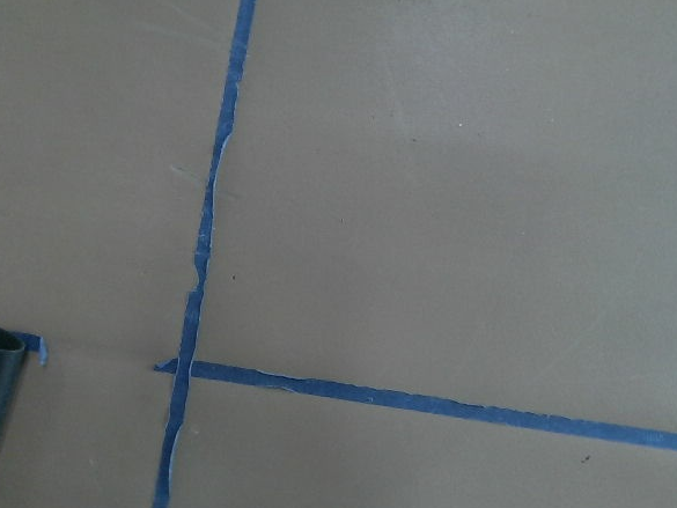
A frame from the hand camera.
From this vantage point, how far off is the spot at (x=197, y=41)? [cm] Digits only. 33.5
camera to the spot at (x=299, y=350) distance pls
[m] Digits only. 0.322
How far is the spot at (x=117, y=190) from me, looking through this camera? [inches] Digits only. 13.0
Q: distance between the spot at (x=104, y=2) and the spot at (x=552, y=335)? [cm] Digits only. 34.5
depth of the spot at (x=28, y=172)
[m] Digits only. 0.334
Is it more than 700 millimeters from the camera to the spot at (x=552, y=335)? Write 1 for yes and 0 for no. 0
